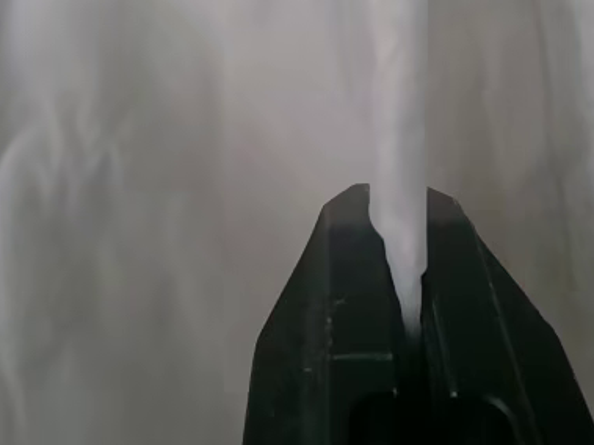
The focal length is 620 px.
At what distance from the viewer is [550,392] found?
0.059 metres

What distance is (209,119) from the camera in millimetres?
127

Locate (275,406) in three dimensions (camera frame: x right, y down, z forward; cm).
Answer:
(-0.2, 1.7, 6.0)

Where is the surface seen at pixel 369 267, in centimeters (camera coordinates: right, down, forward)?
(0.8, 0.5, 6.7)

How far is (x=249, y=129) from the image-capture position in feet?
0.411

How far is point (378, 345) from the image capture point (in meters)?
0.060

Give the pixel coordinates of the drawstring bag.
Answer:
(138,182)

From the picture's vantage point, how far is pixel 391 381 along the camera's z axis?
58 millimetres

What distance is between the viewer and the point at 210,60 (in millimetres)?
133

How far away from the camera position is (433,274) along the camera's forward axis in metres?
0.065

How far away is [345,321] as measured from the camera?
6.2 centimetres
